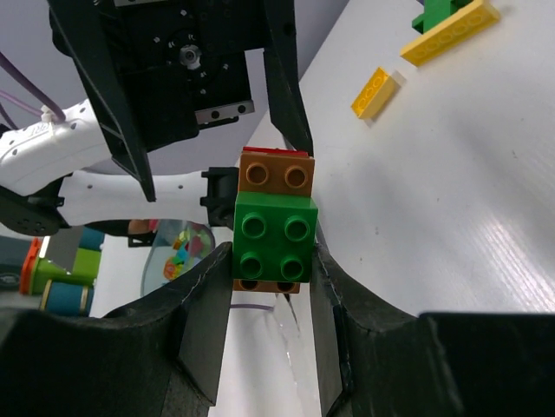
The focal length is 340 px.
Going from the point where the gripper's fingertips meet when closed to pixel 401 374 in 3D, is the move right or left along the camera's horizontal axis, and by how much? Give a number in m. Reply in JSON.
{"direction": "right", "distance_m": 0.019}

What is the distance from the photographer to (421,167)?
36.7 centimetres

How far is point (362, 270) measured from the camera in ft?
1.337

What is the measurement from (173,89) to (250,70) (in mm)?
504

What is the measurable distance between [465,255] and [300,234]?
0.762 ft

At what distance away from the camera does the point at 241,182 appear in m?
0.142

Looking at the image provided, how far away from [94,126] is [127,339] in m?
0.355

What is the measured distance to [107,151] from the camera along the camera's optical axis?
371 millimetres

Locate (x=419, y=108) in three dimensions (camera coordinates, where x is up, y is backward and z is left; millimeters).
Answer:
(113, -387, -154)

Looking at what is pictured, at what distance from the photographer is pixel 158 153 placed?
77.6cm

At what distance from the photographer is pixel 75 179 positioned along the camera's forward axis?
45.2 centimetres

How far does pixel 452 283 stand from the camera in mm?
307

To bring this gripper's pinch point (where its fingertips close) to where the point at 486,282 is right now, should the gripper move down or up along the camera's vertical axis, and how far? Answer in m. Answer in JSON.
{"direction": "down", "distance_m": 0.045}

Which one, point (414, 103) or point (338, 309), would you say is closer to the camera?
point (338, 309)

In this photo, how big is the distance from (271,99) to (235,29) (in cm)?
4.8

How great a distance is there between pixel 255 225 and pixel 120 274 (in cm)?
202.4

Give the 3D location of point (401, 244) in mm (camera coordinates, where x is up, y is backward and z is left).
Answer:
(-40, -366, -126)

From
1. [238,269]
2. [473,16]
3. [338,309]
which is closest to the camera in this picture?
[338,309]

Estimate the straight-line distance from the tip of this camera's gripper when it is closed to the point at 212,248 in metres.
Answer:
0.652

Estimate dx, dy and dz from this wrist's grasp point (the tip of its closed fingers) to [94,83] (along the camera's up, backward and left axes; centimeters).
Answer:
(8.3, -2.9, 9.5)

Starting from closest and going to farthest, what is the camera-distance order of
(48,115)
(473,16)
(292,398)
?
(473,16) → (48,115) → (292,398)

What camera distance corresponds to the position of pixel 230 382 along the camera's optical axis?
640 millimetres

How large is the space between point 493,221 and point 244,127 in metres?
0.590

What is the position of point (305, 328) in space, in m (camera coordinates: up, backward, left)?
(-0.170, -0.474, -0.030)

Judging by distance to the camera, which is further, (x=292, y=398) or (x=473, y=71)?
(x=292, y=398)

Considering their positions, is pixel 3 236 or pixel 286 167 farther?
pixel 3 236

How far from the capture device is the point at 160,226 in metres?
1.013
